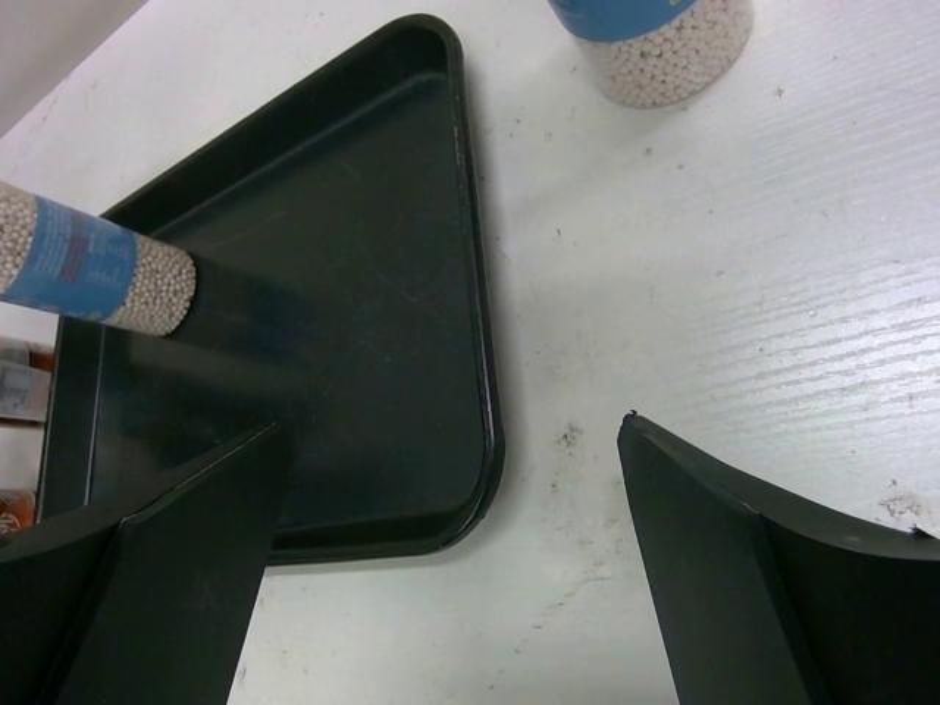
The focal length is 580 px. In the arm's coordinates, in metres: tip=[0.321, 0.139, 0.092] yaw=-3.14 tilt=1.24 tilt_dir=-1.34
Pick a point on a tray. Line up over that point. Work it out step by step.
Tray: at (325, 216)
Going straight down, the gripper lands at: (568, 460)
Gap right in the picture ≈ -0.125 m
Gap up in the picture ≈ 0.136 m
Picture right, in the arm's axes = (cos(yaw), sin(yaw)) = (cos(-3.14), sin(-3.14)) = (-1.000, -0.002)
Picture up, in the arm's axes = (-sin(yaw), cos(yaw)) = (0.002, -1.000)
Move = gap right · picture right + gap up · picture up = -0.125 · (-1.000, -0.002) + 0.136 · (0.002, -1.000) = (0.125, -0.136) m
Goal = tip + move = (0.321, 0.139) + (0.125, -0.136) = (0.446, 0.003) m
Distance to move = √(0.125² + (-0.136)²) = 0.185 m
Lined up before the move (within 0.02 m)? 0.185 ≥ 0.02, so no
